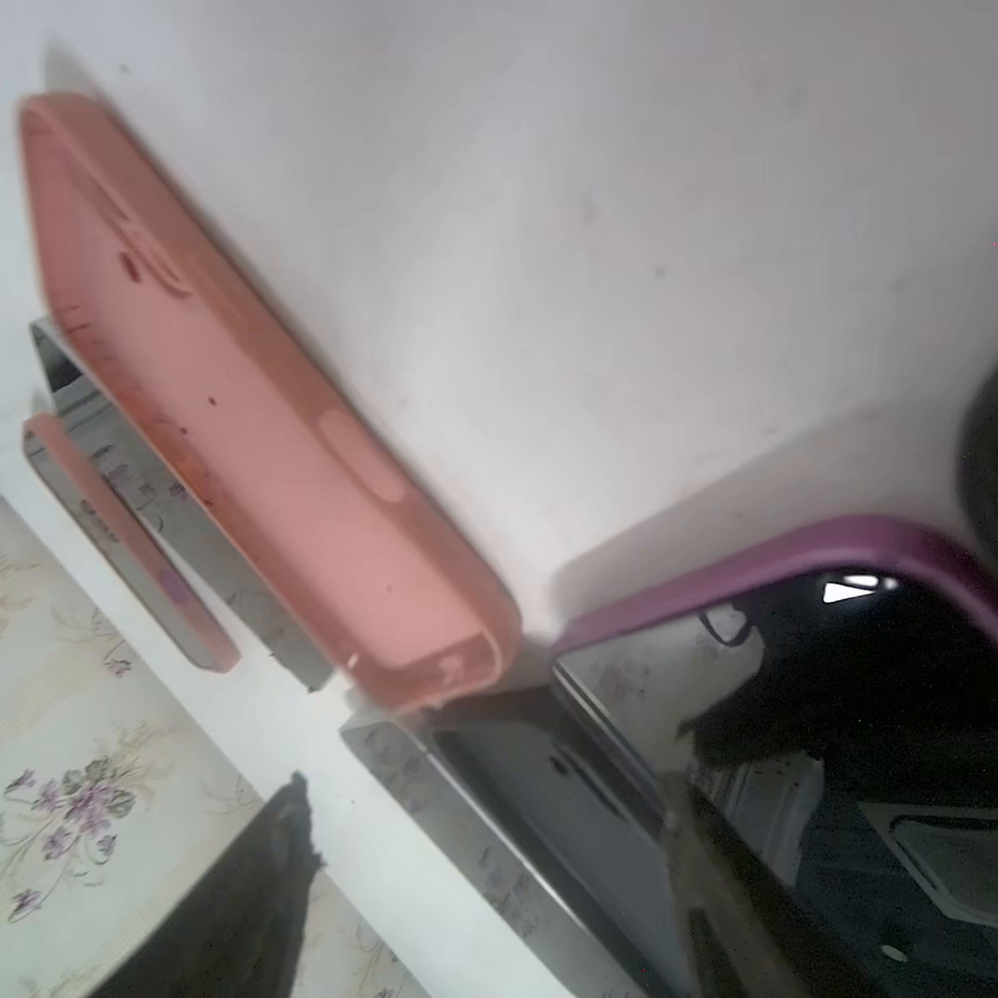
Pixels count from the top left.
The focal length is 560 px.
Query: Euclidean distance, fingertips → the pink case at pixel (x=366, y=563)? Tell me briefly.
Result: Approximately 7.3 cm.
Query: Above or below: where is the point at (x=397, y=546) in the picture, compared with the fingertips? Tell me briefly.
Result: The point at (x=397, y=546) appears above the fingertips in the picture.
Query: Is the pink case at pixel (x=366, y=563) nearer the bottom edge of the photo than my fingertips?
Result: No.
